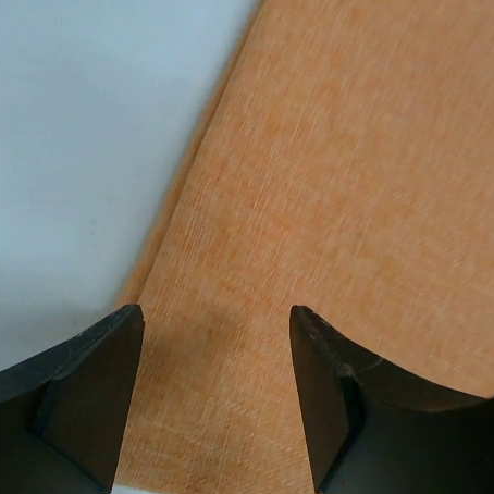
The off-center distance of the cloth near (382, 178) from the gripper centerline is 80 millimeters right.
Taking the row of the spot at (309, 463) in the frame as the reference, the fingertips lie above it.
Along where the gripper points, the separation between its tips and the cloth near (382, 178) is 92 millimeters.
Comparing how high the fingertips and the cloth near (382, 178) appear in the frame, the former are lower.
